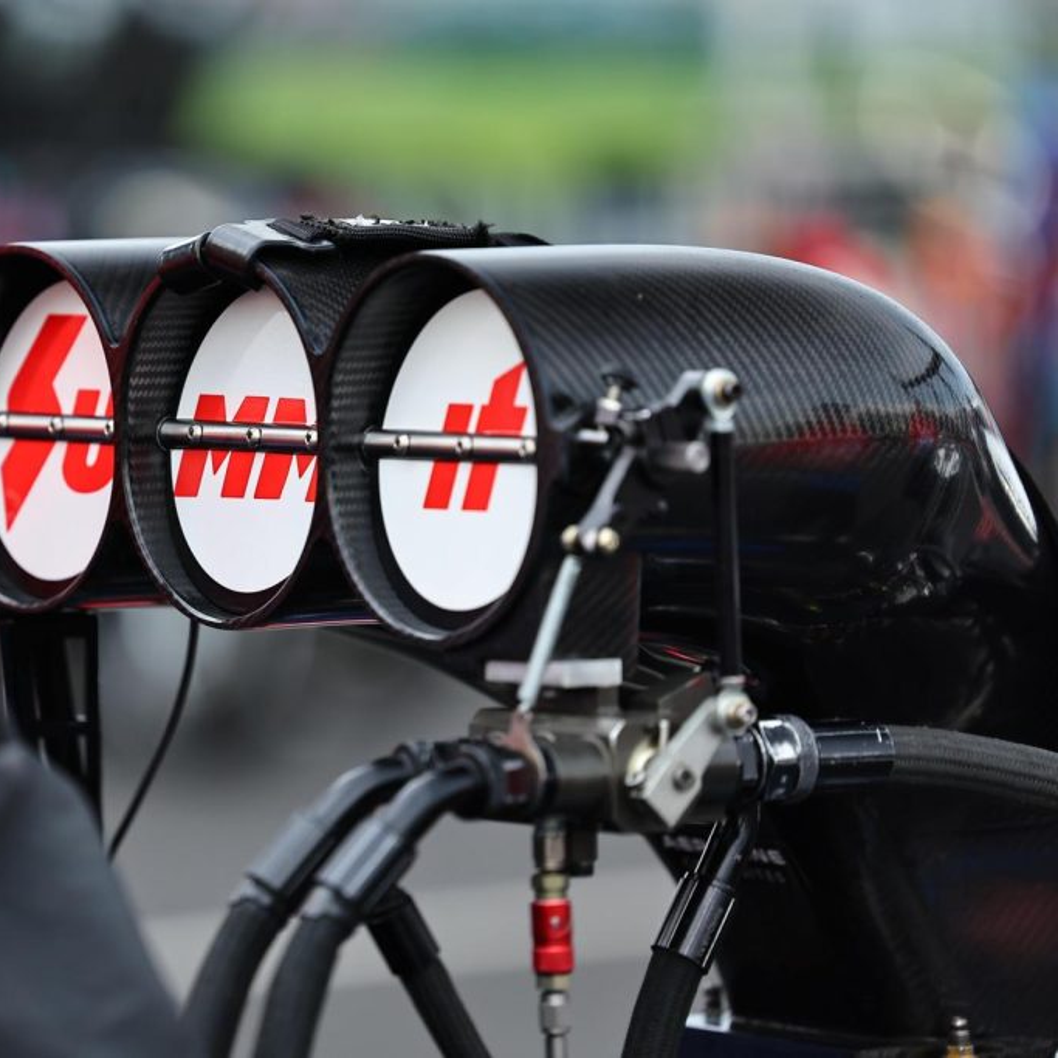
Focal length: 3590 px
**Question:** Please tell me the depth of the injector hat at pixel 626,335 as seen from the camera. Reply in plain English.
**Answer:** The injector hat at pixel 626,335 lies at roughly 176 cm from the camera.

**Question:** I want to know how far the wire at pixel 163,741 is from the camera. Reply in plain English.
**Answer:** The distance from the camera to the wire at pixel 163,741 is 223 cm.

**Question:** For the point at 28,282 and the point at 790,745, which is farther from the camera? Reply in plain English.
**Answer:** Between the point at 28,282 and the point at 790,745, the greater distance from the camera belongs to the point at 28,282.

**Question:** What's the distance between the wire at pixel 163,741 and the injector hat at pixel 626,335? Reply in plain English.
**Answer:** The distance of the wire at pixel 163,741 from the injector hat at pixel 626,335 is about 57 cm.

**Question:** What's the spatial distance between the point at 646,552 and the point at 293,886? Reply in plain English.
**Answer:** The 3D distance between the point at 646,552 and the point at 293,886 comes to 24 cm.

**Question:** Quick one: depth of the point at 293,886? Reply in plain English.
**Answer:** The range from the camera to the point at 293,886 is 169 cm.

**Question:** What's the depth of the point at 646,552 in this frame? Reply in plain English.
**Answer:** From where the picture was taken, the point at 646,552 is about 176 cm away.

